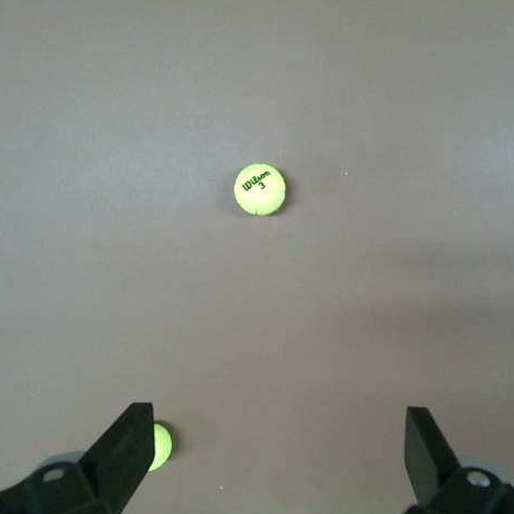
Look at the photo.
the tennis ball measured width:
7 centimeters
the tennis ball z-depth:
55 centimeters
